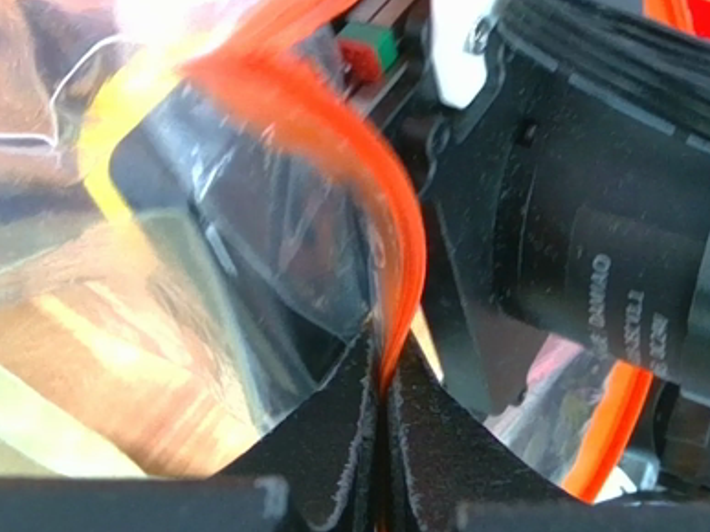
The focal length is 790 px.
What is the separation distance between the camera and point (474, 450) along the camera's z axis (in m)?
0.09

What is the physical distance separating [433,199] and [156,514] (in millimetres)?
89

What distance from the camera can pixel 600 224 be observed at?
0.404 feet

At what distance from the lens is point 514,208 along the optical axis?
0.434ft

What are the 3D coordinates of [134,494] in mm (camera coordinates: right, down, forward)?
(-10, 10, 35)

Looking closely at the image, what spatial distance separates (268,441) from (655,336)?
0.218 ft

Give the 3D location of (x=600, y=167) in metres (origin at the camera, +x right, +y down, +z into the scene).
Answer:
(0.039, -0.016, 0.123)

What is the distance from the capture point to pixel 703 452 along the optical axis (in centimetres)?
38.5

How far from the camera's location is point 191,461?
366 mm

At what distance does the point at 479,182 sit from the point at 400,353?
0.03 meters

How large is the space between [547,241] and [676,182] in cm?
2.3

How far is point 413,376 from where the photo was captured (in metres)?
0.12

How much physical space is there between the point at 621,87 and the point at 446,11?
3.0 cm

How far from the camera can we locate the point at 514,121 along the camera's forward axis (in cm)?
12.8

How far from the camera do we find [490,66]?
117mm

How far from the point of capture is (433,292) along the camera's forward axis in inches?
5.29

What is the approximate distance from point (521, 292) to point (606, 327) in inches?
0.63

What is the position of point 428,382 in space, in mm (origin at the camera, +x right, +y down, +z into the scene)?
(10, 16, 113)
